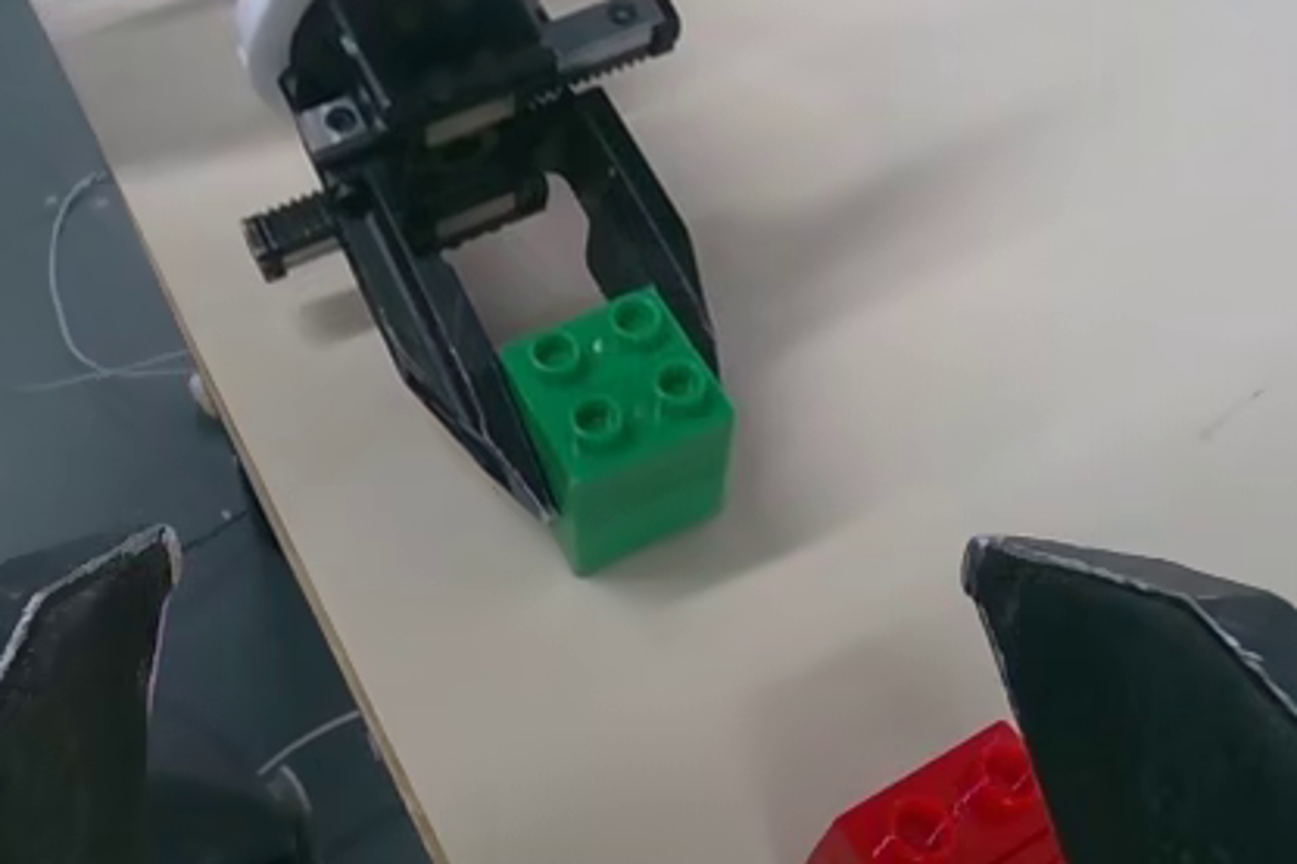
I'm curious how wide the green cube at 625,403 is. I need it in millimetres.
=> 33 millimetres
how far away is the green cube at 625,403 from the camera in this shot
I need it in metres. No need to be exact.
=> 0.21 metres
